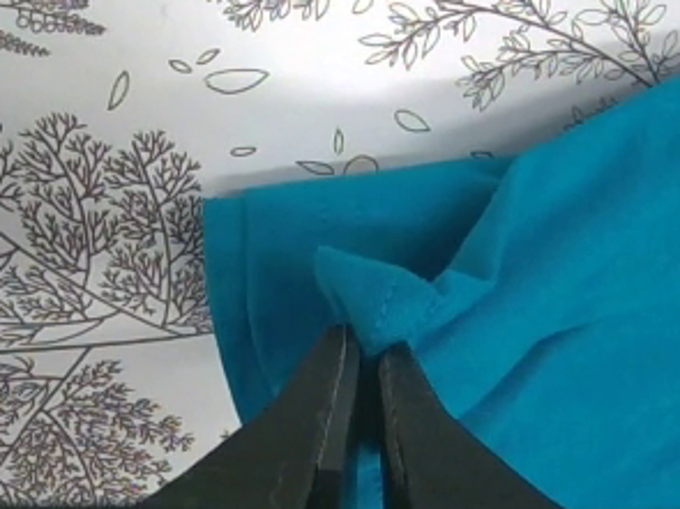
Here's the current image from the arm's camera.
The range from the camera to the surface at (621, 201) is 0.184 m.
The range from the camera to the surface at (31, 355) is 0.181 m.
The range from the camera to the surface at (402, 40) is 0.170 m.
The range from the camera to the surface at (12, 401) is 0.185 m.
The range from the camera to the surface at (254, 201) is 0.175 m.
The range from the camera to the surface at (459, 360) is 0.191 m.
